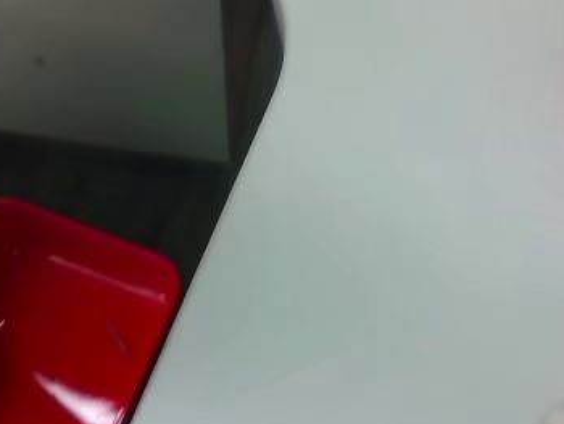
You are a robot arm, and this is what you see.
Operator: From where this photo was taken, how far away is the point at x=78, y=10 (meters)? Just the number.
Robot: 0.84
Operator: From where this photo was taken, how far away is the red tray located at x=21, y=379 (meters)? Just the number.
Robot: 0.77
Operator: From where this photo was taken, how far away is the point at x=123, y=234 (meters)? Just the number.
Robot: 1.02
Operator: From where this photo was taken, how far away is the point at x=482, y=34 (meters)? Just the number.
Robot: 0.30
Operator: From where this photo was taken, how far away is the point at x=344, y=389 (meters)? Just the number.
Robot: 0.26
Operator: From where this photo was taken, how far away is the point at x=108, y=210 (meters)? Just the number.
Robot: 1.03
